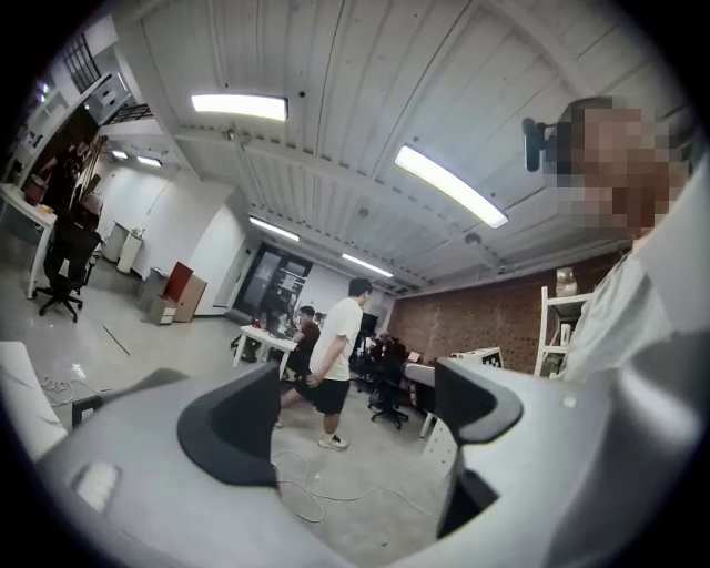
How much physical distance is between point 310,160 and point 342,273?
322.0 centimetres

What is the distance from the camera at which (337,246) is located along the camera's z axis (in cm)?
386.0

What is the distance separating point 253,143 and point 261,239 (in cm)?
347.1

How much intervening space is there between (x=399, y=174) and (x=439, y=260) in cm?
201.8

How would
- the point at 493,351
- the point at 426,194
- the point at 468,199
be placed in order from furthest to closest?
the point at 426,194
the point at 468,199
the point at 493,351

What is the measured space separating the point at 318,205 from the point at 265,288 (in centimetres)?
306.4

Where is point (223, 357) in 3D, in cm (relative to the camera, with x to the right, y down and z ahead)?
(-211.7, 120.8, 204.5)

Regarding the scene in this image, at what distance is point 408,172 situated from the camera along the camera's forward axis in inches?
64.67

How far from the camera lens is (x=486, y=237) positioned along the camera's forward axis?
206.5 cm

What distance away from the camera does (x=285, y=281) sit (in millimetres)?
4432

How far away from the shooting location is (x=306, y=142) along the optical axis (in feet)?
5.27

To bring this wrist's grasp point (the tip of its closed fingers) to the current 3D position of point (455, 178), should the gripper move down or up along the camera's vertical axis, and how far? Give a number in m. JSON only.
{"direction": "up", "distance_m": 0.892}

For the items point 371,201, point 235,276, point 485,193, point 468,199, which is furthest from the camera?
point 235,276

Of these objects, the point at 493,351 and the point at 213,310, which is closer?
the point at 493,351

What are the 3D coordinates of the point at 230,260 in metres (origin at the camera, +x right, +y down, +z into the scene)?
(-3.276, -0.522, 3.611)

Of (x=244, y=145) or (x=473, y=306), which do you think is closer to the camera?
(x=244, y=145)

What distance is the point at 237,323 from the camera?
4.18 meters

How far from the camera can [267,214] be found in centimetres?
352.8

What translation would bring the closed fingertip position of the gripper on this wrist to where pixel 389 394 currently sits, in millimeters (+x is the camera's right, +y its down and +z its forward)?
(430, 1568, 1973)

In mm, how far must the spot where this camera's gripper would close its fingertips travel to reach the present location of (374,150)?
2028

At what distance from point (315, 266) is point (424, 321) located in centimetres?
320.1

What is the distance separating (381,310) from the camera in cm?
503.1

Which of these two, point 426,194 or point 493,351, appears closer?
point 493,351

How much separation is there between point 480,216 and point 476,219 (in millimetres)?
620

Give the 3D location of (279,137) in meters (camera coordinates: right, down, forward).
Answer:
(-0.998, -1.795, 1.575)

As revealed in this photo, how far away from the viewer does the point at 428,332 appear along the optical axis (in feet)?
11.43

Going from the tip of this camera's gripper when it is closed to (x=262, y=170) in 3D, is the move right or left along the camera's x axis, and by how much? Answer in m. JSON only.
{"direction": "left", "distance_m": 1.613}
